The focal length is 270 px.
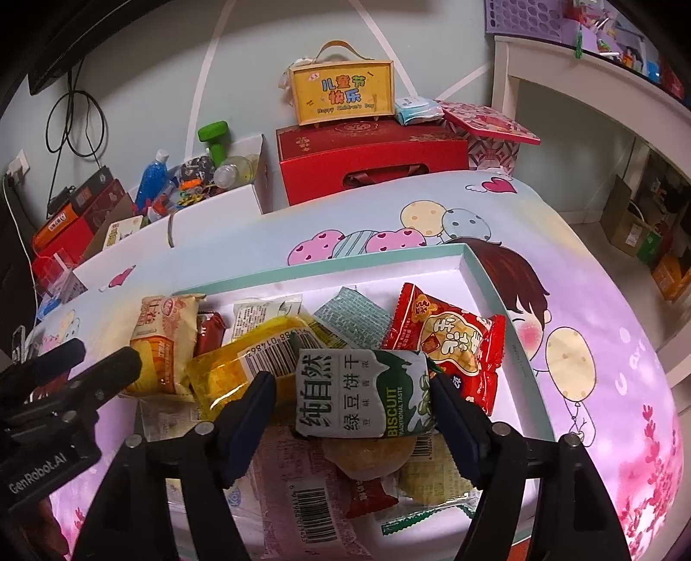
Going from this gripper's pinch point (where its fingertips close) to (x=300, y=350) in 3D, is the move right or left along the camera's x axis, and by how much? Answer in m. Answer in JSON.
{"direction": "left", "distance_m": 0.024}

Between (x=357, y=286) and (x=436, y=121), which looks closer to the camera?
(x=357, y=286)

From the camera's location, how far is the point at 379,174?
1.298 feet

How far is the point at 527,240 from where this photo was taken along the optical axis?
24.6 cm

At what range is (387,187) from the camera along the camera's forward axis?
345 millimetres

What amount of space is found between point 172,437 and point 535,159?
1149 mm

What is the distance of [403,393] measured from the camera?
112 mm

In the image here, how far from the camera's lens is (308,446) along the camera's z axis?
0.126m

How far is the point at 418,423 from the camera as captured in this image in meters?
0.106

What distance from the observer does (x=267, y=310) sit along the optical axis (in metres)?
0.211

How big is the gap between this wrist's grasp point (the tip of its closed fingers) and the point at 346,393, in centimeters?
1.8

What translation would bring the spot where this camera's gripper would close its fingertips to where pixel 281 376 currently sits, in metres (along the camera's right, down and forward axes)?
(-0.037, 0.001, 0.004)

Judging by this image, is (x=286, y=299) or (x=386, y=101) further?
(x=386, y=101)

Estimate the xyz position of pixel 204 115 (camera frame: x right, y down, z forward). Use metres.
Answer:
(-0.334, -0.435, 0.425)

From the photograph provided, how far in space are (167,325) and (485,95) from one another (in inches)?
33.43

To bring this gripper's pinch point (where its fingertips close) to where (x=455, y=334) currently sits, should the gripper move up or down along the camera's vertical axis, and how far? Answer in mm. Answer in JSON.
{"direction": "up", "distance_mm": 19}

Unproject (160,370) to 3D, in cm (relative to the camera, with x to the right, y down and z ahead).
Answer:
(-12.6, 4.4, 14.0)

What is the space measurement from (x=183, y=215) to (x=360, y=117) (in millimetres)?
404

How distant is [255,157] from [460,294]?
475 millimetres

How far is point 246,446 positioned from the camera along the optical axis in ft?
0.247

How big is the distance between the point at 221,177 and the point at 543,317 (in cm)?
47.1

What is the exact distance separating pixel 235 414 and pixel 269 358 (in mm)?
55

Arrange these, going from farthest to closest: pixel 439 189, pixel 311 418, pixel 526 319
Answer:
pixel 439 189
pixel 526 319
pixel 311 418

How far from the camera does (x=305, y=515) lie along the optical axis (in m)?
0.102

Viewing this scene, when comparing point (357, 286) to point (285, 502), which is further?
point (357, 286)

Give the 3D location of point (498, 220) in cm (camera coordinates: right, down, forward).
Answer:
(17.7, -10.1, 27.1)

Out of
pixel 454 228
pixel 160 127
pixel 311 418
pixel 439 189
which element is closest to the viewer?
pixel 311 418
